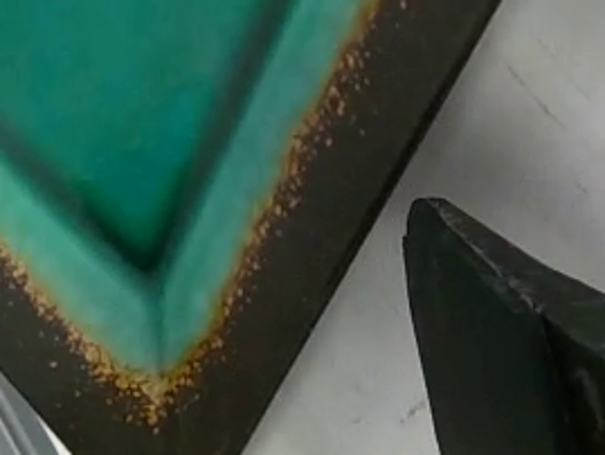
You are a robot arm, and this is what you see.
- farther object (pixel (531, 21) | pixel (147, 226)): pixel (147, 226)
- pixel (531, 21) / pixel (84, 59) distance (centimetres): 11
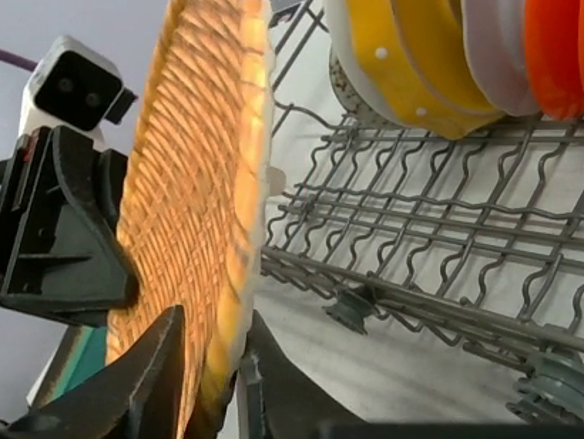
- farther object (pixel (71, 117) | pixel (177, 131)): pixel (71, 117)
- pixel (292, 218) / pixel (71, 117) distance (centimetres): 26
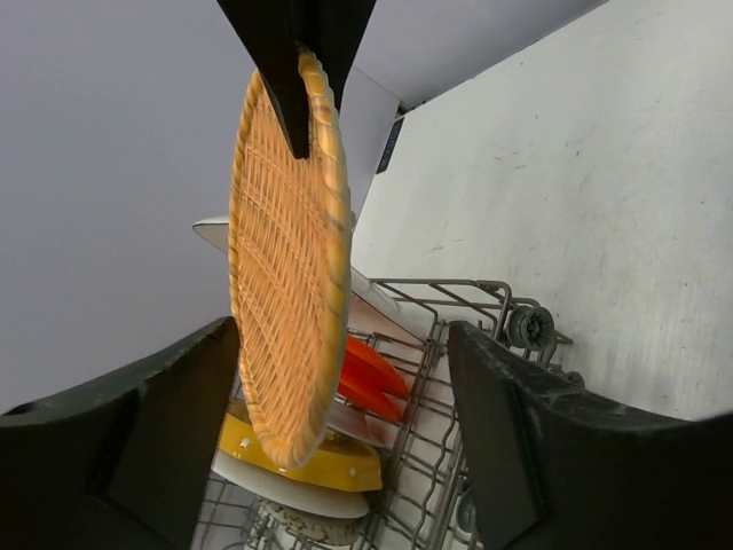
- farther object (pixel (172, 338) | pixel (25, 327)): pixel (172, 338)
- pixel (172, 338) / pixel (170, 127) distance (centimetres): 29
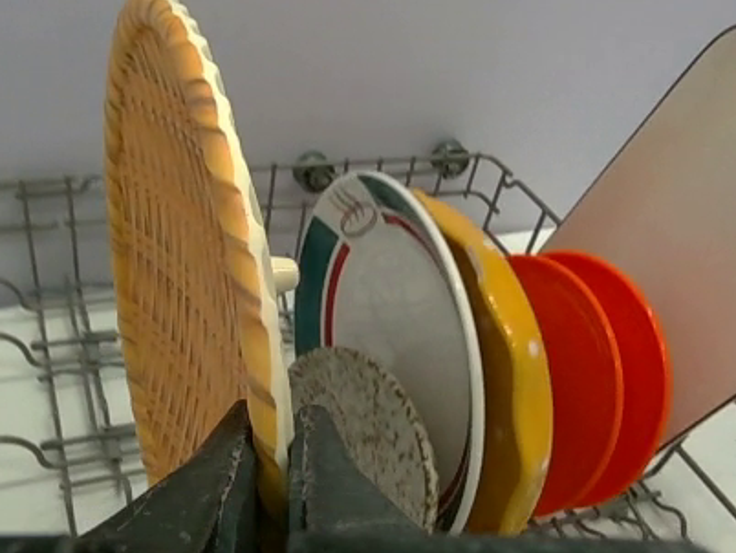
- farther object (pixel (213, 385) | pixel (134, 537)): pixel (213, 385)
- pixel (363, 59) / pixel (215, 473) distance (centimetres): 47
